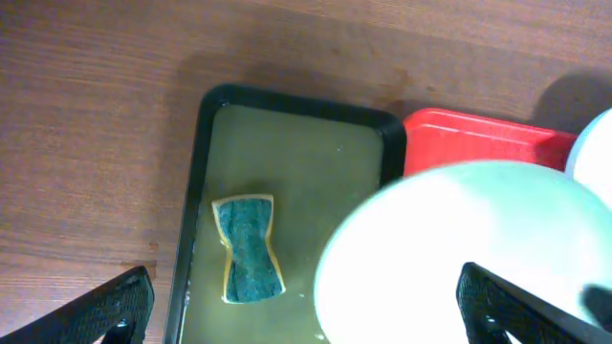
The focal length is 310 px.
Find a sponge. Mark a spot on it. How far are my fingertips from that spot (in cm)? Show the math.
Where the fingertips would meet: at (303, 282), depth ≈ 9.5 cm
Sponge: at (253, 283), depth ≈ 27.7 cm
Forward = object depth - fingertip depth = 27.7 - 9.5 = 18.2 cm
Right of the fingertips ≈ -4.6 cm
Down from the fingertips ≈ 6.5 cm
Distance = sqrt(forward^2 + right^2 + down^2) = sqrt(18.2^2 + (-4.6)^2 + 6.5^2) = 19.9 cm
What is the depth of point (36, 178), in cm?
27.3
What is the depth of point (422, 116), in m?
0.325
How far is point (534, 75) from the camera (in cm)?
37.0
